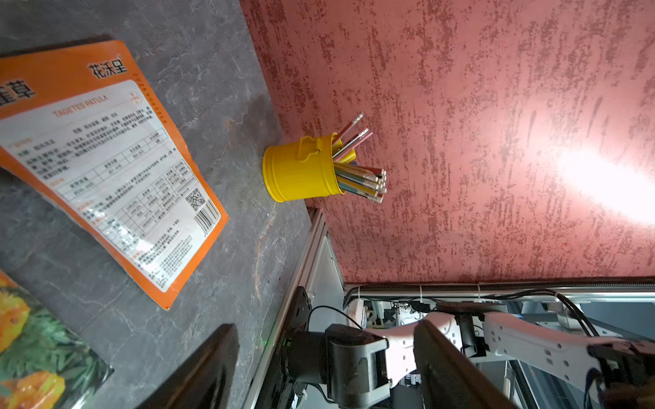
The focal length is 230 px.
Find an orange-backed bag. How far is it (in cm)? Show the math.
Pixel: (106, 170)
Edges: (61, 209), (158, 99)
Span in pixels = √((158 − 61)² + (209 − 99)²) = 147 px
Physical span ≈ 10.9 cm
Distance = focal length × physical span ÷ span in pixels = 230 × 10.9 ÷ 147 = 17.1 cm
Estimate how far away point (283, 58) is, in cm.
43.5
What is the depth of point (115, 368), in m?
0.159
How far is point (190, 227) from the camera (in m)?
0.224
